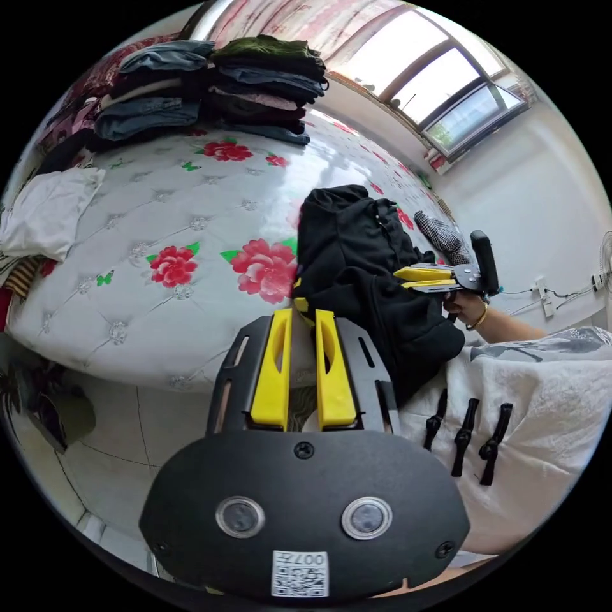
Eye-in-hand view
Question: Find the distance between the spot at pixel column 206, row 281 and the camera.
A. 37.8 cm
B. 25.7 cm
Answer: B

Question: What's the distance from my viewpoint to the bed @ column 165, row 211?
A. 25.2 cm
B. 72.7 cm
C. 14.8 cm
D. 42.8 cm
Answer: A

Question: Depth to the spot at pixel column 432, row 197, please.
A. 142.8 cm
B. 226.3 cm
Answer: A

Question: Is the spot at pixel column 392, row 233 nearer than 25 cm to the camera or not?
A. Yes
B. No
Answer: B

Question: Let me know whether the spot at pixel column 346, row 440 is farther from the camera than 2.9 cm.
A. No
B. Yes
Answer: B

